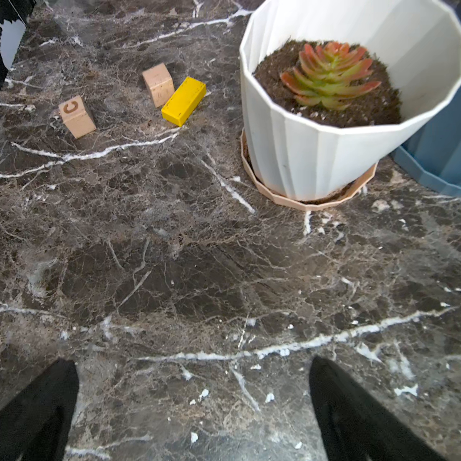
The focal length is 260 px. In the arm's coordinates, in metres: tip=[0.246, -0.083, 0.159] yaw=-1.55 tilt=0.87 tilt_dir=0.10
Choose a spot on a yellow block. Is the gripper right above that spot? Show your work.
Yellow block: at (189, 93)
Going straight down, the gripper lands at: (208, 351)
Offset right in the image: about -0.013 m
Offset up in the image: about 0.269 m
Image right, in the arm's axes = (cos(yaw), sin(yaw)) = (cos(-1.55), sin(-1.55)) = (0.021, -1.000)
Image up, in the arm's axes = (-sin(yaw), cos(yaw)) = (1.000, 0.021)
Move = offset right * image right + offset up * image up = -0.013 * (0.021, -1.000) + 0.269 * (1.000, 0.021) = (0.269, 0.019) m
Goal = tip + move = (0.246, -0.083) + (0.269, 0.019) = (0.515, -0.064) m
Length of the move = sqrt(0.269^2 + 0.019^2) = 0.270 m
Lined up (within 0.02 m)? 0.270 >= 0.02, so no
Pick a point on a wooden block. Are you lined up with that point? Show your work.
Wooden block: at (158, 80)
Going straight down, the gripper lands at: (208, 351)
Offset right in the image: about -0.049 m
Offset up in the image: about 0.277 m
Image right, in the arm's axes = (cos(yaw), sin(yaw)) = (cos(-1.55), sin(-1.55)) = (0.021, -1.000)
Image up, in the arm's axes = (-sin(yaw), cos(yaw)) = (1.000, 0.021)
Move = offset right * image right + offset up * image up = -0.049 * (0.021, -1.000) + 0.277 * (1.000, 0.021) = (0.276, 0.055) m
Goal = tip + move = (0.246, -0.083) + (0.276, 0.055) = (0.522, -0.028) m
Length of the move = sqrt(0.276^2 + 0.055^2) = 0.281 m
Lined up (within 0.02 m)? 0.281 >= 0.02, so no
